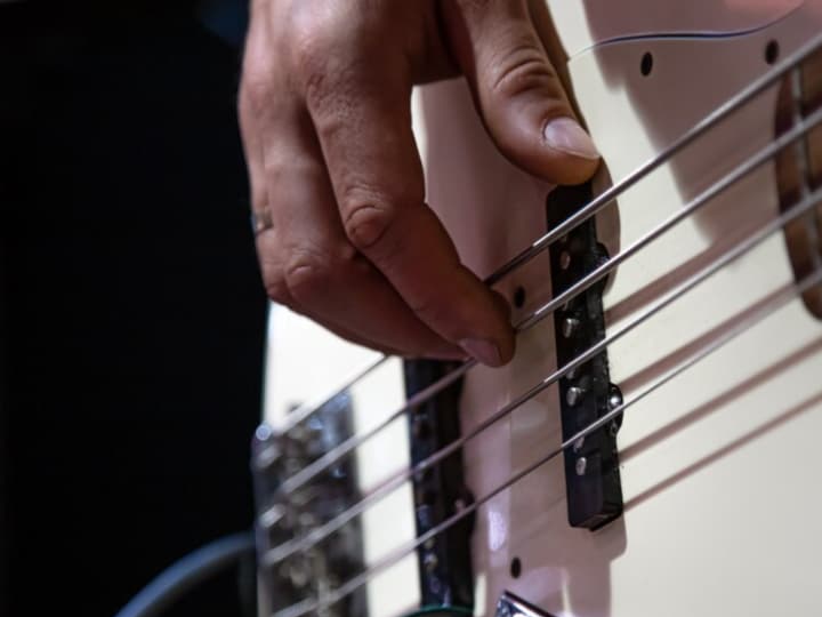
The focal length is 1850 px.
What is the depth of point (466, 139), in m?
0.523
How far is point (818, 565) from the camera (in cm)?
39.5
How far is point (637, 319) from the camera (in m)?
0.446
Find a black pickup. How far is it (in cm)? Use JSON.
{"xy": [589, 376], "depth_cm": 45.8}
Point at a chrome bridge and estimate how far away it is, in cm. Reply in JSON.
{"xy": [301, 522], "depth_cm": 60.0}
